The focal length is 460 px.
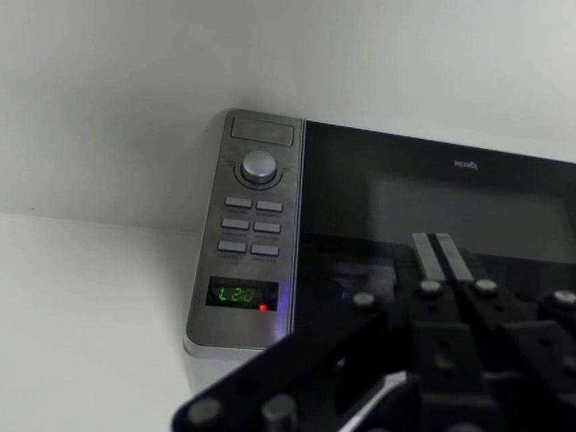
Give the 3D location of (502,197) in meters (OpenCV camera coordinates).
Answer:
(0.224, -0.019, 0.464)

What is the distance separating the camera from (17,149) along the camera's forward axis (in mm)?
572

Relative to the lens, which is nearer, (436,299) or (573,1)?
(436,299)

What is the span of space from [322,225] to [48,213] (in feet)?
1.508

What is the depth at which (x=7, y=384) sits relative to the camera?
1.984ft

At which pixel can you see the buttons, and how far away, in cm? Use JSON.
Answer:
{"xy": [268, 228], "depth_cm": 40.4}

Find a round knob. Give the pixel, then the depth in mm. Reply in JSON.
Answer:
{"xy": [258, 166], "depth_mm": 422}

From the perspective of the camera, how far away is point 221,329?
1.181 feet

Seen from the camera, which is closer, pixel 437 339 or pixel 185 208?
pixel 437 339

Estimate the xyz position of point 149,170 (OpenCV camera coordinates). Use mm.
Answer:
(-167, -56, 591)

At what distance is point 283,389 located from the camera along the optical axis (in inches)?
3.60

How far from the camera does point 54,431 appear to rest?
58.5cm

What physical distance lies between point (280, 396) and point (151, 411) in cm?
57.9

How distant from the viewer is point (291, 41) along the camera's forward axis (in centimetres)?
40.9

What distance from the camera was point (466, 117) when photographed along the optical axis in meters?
0.467

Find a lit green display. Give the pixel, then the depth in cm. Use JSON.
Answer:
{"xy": [241, 295], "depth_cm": 37.4}

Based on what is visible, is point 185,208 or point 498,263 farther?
point 185,208

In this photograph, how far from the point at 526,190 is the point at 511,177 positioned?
0.021m

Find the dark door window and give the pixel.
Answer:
(475, 209)

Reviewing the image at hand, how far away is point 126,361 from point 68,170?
252mm

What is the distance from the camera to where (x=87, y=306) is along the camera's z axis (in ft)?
2.150
